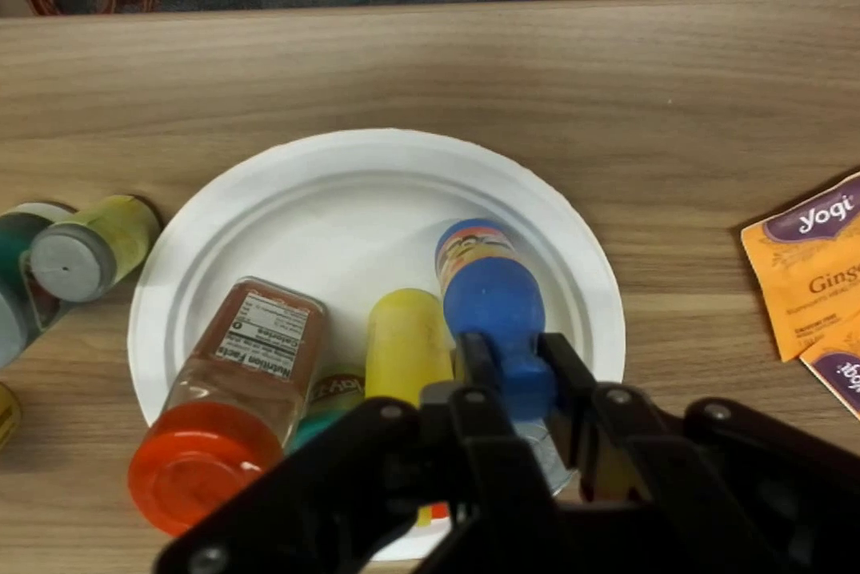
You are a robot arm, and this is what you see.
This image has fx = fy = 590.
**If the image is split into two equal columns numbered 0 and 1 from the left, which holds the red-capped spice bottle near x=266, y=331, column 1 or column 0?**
Column 0.

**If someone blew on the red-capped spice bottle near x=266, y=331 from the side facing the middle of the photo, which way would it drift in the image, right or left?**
Left.

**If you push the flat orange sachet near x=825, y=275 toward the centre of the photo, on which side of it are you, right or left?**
Right.

